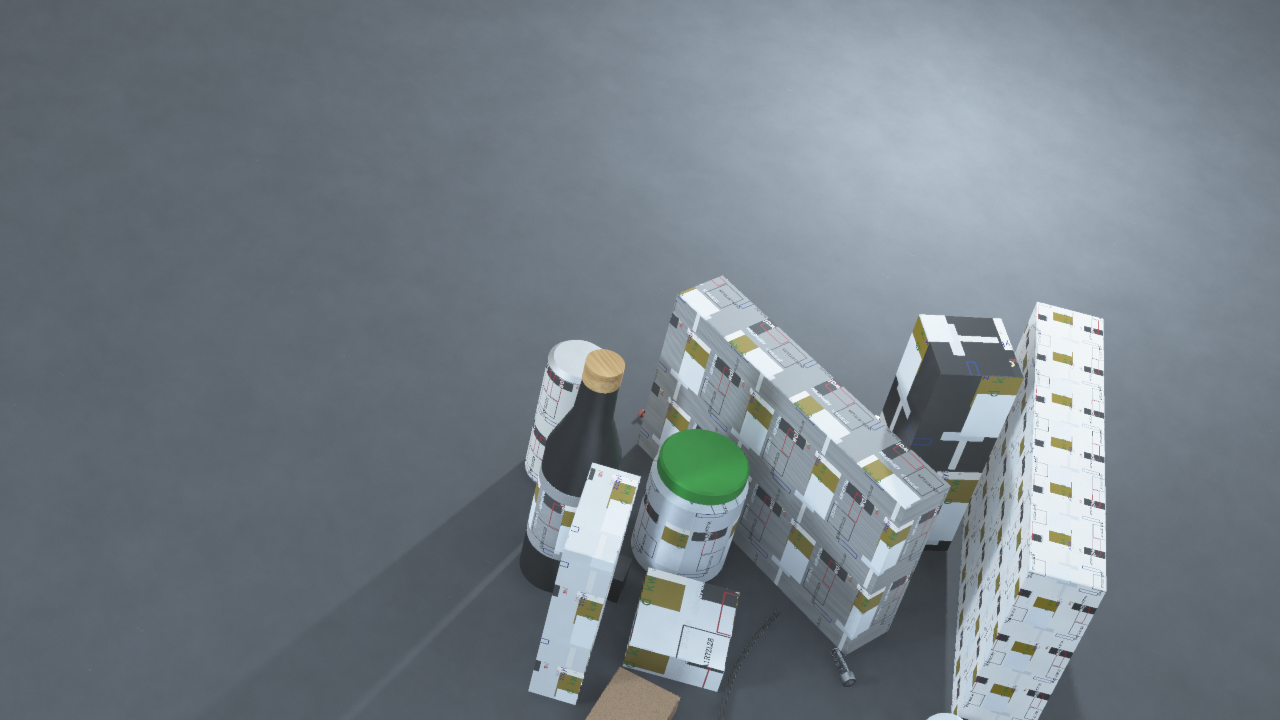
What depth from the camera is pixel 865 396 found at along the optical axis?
1868mm

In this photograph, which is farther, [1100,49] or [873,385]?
[1100,49]

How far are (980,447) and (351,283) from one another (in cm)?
60.0

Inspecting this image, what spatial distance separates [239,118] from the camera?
1992 mm

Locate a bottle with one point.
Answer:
(572, 466)

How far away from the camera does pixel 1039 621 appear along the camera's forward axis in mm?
1491

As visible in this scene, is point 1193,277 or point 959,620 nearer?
point 959,620

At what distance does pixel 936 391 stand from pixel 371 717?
0.511m

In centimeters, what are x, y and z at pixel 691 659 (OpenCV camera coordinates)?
(4.0, 23.4, 155.9)

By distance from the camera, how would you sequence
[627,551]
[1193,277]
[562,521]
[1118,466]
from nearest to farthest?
[562,521]
[627,551]
[1118,466]
[1193,277]

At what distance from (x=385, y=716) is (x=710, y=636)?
265 millimetres

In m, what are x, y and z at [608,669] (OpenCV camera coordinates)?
(-0.025, 0.244, 1.572)

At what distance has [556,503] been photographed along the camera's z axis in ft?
5.094

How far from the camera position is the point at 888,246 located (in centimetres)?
204.3

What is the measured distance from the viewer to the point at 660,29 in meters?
2.258

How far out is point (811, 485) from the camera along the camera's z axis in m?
1.590

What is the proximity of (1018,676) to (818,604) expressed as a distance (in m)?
0.181

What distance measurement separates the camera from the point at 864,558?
1.569 m
